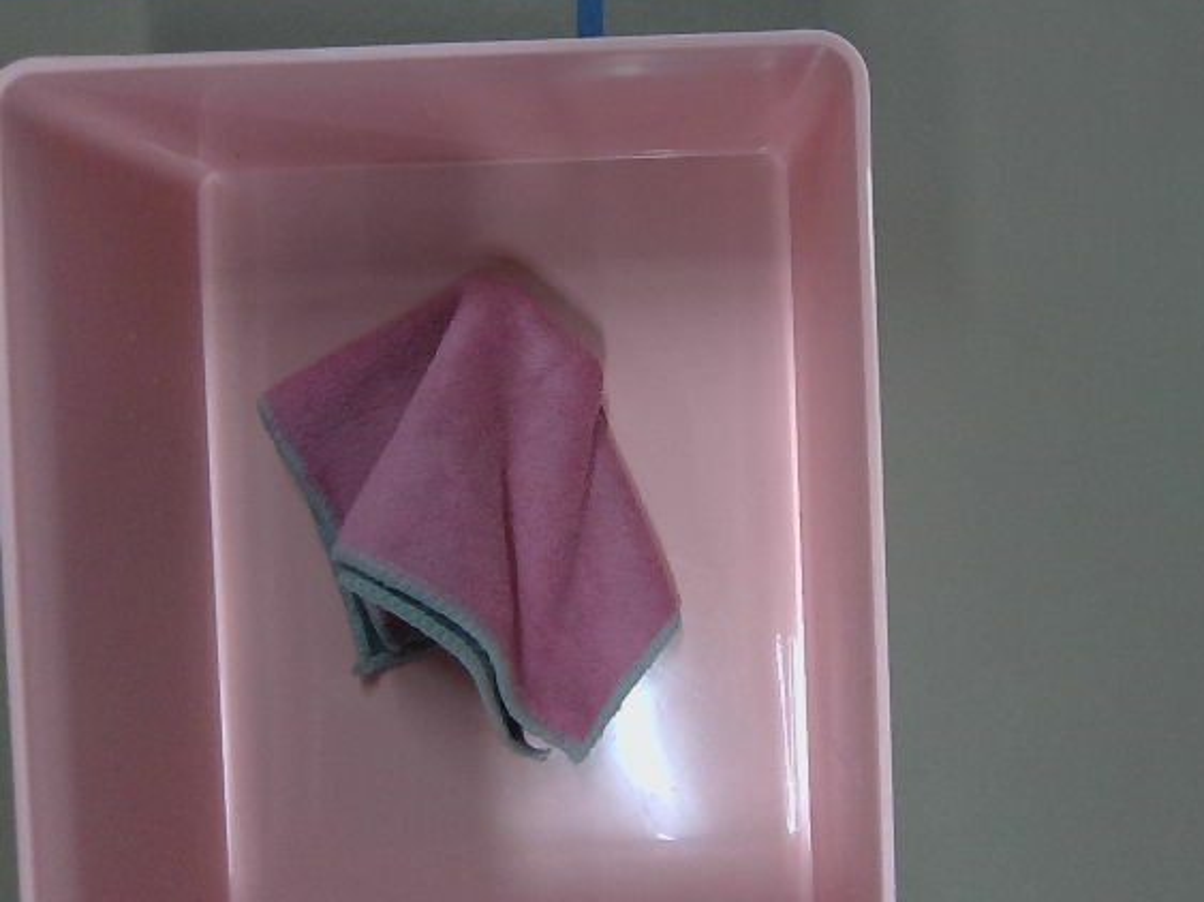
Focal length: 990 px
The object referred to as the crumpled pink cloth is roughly 17.4cm long.
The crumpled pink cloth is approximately 11.1cm in width.
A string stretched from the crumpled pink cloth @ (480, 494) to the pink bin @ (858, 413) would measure 12.8cm.
